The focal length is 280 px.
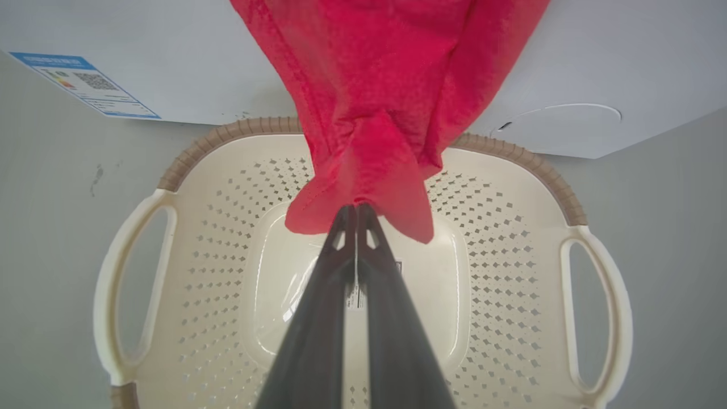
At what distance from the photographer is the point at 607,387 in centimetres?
15.7

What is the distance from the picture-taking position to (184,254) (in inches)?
8.51

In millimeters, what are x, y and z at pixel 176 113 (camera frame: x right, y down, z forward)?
(-209, -94, 313)

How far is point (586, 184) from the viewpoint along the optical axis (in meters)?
0.373

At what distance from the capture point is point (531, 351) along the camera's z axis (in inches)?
8.52

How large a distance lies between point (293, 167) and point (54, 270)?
1.027 ft

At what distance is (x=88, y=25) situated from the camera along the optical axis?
19.0cm

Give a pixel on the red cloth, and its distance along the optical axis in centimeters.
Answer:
[375,102], 15.7 centimeters

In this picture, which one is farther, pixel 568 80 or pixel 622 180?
pixel 622 180

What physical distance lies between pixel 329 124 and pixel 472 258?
23.0cm

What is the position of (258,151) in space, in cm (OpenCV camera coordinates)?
(-8.5, -3.8, 23.2)

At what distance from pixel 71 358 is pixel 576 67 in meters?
0.545

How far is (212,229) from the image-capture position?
0.247m

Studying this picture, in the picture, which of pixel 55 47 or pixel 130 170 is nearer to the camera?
pixel 55 47

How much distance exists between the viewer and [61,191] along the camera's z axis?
32.7 cm

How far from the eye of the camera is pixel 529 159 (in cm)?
20.4

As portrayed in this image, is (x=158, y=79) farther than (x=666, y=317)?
No

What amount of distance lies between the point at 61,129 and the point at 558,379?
0.589 m
